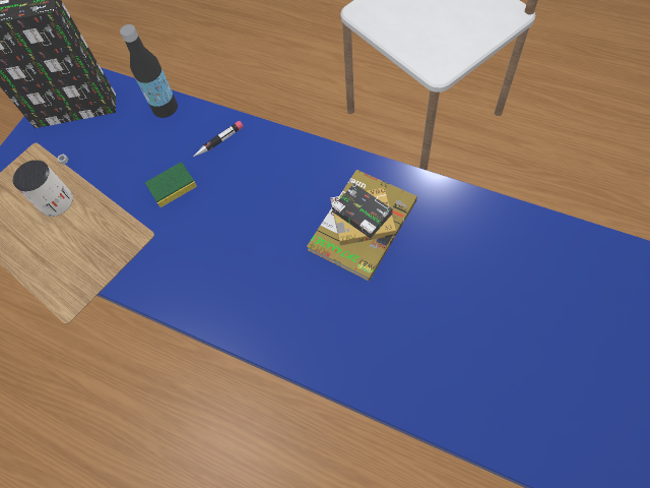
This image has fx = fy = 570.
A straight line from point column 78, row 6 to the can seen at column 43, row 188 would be 1.80m long.
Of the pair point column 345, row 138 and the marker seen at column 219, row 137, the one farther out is point column 345, row 138.
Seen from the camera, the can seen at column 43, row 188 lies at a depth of 1.12m.
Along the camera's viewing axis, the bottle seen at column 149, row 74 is 1.18m out.
